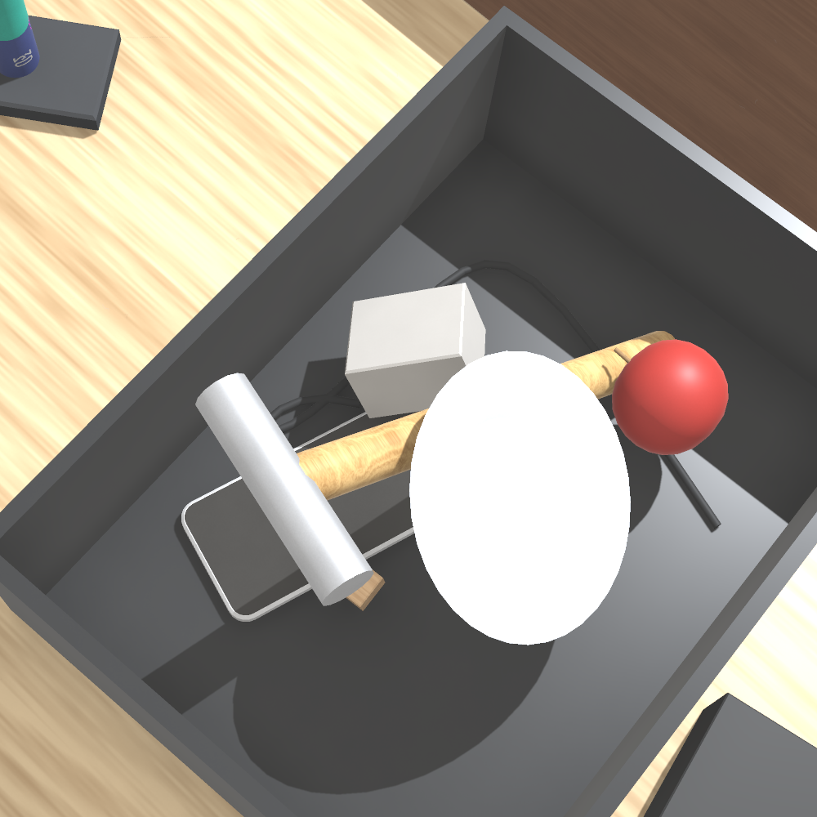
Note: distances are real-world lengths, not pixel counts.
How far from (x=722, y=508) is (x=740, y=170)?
0.65m

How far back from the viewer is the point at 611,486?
0.78 metres

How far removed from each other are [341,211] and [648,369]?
0.588ft

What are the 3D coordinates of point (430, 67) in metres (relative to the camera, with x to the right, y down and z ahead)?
(0.014, -0.212, 0.939)

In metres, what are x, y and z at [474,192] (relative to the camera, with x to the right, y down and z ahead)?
(0.039, -0.130, 0.906)

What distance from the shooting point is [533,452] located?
2.486 ft

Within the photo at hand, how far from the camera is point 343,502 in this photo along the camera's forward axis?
823 millimetres

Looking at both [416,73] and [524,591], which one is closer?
[524,591]

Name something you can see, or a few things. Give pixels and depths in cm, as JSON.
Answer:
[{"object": "hammer", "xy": [339, 466], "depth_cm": 68.4}]

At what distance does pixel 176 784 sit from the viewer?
77.5 cm

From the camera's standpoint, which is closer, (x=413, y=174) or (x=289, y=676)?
(x=289, y=676)

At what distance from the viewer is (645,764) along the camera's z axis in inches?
26.56

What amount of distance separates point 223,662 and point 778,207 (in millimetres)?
374

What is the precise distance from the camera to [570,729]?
79.5cm

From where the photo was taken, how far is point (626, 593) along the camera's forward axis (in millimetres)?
823

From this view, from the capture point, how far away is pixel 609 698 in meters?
0.80

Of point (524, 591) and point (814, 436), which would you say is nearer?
point (524, 591)

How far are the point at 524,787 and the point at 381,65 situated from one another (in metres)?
0.44
